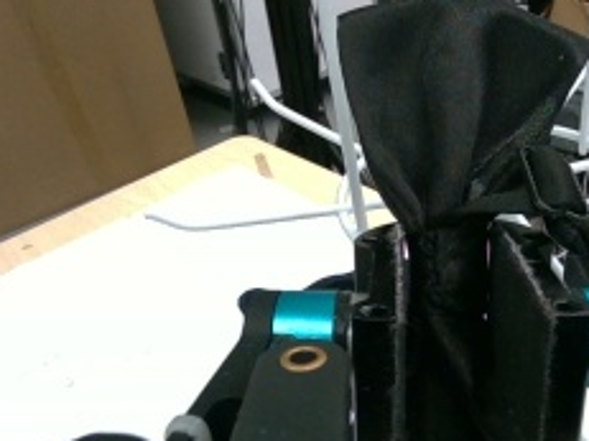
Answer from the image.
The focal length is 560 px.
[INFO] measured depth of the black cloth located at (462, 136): 0.098 meters
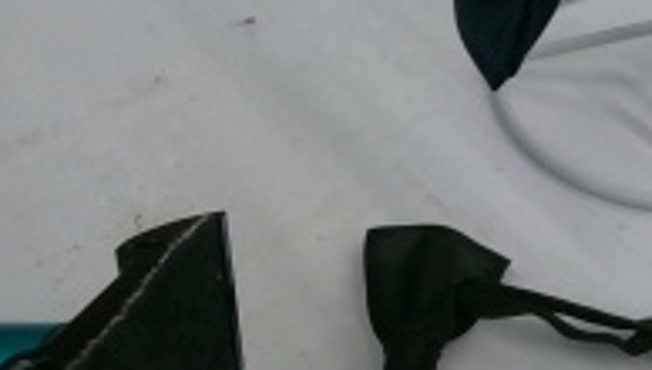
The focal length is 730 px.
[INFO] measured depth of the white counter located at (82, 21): 0.355 meters
